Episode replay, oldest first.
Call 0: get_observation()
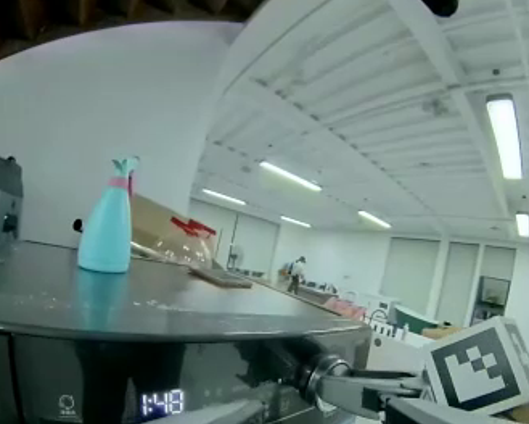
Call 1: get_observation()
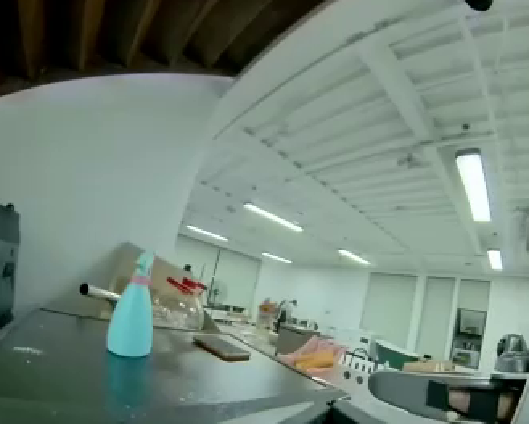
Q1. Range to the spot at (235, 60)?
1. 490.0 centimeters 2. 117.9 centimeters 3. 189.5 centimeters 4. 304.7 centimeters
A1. 3. 189.5 centimeters

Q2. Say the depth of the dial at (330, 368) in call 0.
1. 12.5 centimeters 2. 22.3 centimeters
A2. 2. 22.3 centimeters

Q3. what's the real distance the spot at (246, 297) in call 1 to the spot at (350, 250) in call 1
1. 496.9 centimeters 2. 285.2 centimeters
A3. 2. 285.2 centimeters

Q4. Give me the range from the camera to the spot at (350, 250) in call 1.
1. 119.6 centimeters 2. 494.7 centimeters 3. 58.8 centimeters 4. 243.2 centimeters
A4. 2. 494.7 centimeters

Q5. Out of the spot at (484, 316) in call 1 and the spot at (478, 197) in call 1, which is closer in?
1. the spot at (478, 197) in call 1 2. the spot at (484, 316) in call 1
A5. 1. the spot at (478, 197) in call 1

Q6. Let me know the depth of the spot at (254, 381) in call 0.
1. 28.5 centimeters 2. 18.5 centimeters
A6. 2. 18.5 centimeters

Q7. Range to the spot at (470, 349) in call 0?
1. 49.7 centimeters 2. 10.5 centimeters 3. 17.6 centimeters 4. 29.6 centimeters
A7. 2. 10.5 centimeters

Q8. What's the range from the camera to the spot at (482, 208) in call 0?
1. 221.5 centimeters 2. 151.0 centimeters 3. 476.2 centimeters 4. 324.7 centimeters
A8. 4. 324.7 centimeters

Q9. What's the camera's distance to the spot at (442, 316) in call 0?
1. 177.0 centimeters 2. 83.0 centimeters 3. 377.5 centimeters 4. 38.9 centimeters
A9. 3. 377.5 centimeters

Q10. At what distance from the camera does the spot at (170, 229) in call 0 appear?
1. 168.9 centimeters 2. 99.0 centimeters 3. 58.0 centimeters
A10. 2. 99.0 centimeters

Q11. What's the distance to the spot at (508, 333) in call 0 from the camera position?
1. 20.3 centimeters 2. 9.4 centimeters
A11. 2. 9.4 centimeters

